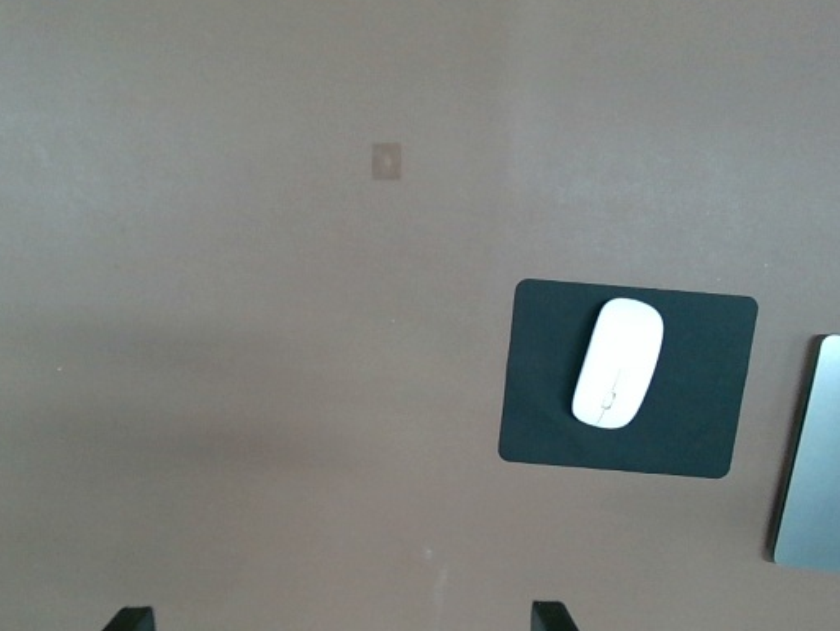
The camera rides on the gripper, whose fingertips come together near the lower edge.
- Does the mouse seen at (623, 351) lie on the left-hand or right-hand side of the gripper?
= right
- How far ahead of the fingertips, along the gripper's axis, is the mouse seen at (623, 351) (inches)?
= 14.7
